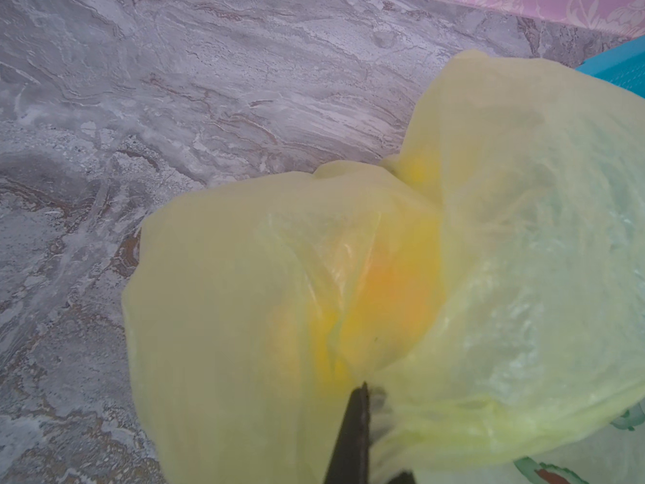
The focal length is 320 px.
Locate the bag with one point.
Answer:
[537,235]

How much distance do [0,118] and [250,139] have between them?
199 mm

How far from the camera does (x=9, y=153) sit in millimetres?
299

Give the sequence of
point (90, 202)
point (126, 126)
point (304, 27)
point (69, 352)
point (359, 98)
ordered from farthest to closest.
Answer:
point (304, 27)
point (359, 98)
point (126, 126)
point (90, 202)
point (69, 352)

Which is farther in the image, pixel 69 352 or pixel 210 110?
pixel 210 110

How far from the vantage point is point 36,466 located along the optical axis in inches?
9.12

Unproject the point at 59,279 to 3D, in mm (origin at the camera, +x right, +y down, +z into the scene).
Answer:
(-186, 23, 269)

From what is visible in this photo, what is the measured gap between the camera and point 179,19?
0.367m

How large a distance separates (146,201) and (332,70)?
8.91 inches

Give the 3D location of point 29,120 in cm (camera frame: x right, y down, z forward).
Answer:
(-24.6, -9.9, 31.1)

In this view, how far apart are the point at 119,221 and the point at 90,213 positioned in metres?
0.022

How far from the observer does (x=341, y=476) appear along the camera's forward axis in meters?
0.067

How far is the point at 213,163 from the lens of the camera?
30.9 cm

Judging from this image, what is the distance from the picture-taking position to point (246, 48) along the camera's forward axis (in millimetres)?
361

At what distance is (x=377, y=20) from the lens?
39.7 cm

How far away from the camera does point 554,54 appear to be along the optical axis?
408 millimetres

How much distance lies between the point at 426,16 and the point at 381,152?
0.231m

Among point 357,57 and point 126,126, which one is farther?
point 357,57
